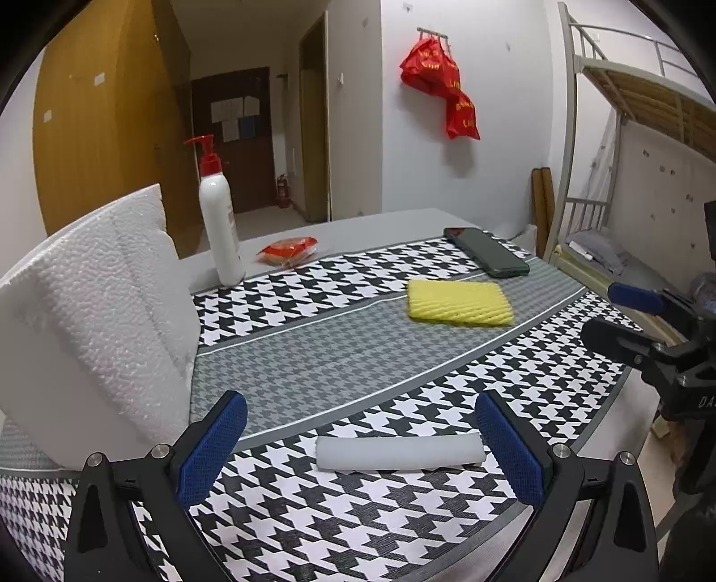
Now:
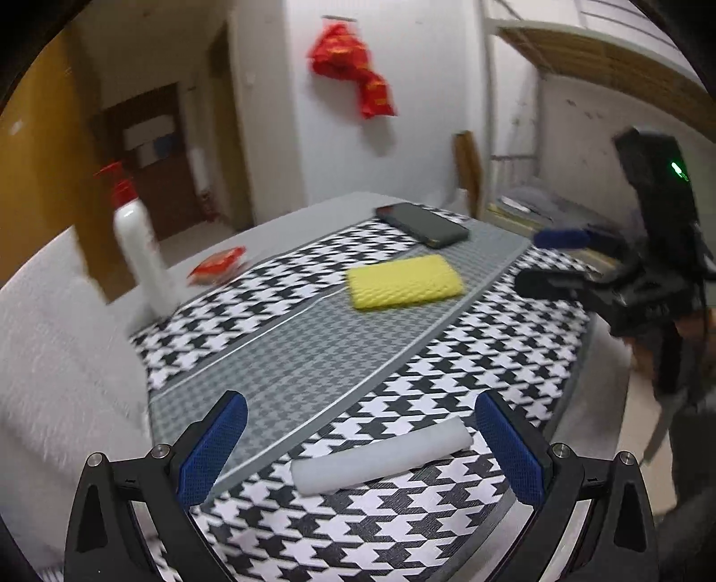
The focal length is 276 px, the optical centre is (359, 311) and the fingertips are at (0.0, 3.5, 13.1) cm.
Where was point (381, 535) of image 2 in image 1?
[379, 522]
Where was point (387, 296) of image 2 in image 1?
[441, 311]
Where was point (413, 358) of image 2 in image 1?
[452, 372]
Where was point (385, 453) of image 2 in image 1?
[404, 449]
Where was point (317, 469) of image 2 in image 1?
[338, 448]
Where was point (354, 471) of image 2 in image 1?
[371, 459]
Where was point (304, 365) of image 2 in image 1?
[352, 356]
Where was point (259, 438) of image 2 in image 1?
[294, 410]
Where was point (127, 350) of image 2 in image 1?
[189, 304]
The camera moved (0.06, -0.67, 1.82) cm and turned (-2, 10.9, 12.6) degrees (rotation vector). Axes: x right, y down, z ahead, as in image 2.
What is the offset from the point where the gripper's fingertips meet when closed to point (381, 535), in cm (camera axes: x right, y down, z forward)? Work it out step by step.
Match in image 1: (379, 522)
Lens distortion: too large to triangulate
Depth ≈ 11.3 cm
Right of the camera ≈ 1.2 cm
Down from the camera ≈ 12.1 cm
Offset = (right, down, depth) - fingertips = (1.2, 12.1, 11.3) - (0.0, 3.5, 13.1) = (1.2, 8.6, -1.8) cm
Is that point where the fingertips would close? no
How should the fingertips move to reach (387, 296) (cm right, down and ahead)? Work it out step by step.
Match in image 1: (441, 311)
Lens distortion: small
Corrected for the turn = (441, 311) rotated by (2, -10.9, -12.6) degrees = (384, 290)
Parallax in y = 290 - 296 = -6 px, too small to triangulate
Depth ≈ 25.8 cm
Right of the camera = (x - centre x) * depth / focal length = (387 - 359) * 25.8 / 276 = 2.6 cm
Down from the camera = (y - centre y) * depth / focal length = (296 - 311) * 25.8 / 276 = -1.4 cm
Offset = (right, down, depth) - fingertips = (2.6, -1.4, 25.8) - (0.0, 3.5, 13.1) = (2.6, -4.9, 12.7) cm
Is that point where the fingertips would close? no
